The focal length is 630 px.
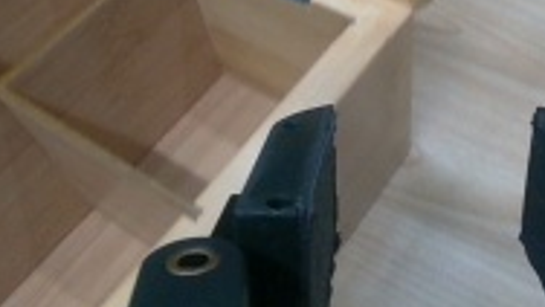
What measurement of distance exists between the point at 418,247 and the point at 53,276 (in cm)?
12.0

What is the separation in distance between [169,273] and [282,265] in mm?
13

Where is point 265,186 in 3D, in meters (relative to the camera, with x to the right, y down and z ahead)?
(-0.001, 0.004, 0.079)

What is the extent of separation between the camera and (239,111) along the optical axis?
24.3cm

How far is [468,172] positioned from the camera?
8.67 inches

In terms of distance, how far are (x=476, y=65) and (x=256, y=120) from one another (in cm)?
9.1

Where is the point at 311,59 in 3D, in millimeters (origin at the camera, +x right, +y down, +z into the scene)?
(13, -30, 199)

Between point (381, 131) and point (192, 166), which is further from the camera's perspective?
point (192, 166)

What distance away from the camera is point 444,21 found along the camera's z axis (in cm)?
26.1

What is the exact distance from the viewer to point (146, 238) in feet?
0.69

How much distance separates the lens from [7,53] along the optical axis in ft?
0.85

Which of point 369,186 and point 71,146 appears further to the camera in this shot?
point 369,186

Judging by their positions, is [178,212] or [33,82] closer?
[178,212]

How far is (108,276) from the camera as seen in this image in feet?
0.71

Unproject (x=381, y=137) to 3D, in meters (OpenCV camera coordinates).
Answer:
(0.035, -0.005, 0.198)

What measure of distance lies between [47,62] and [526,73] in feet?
0.56

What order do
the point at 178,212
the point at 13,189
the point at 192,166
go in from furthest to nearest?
1. the point at 192,166
2. the point at 13,189
3. the point at 178,212

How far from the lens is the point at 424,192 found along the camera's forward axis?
8.64 inches

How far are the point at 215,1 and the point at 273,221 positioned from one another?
5.94 inches

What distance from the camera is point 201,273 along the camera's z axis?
69 mm

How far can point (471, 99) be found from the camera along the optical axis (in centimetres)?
23.7

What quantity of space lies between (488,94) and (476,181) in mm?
40

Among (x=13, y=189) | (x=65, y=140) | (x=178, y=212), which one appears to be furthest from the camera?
(x=13, y=189)
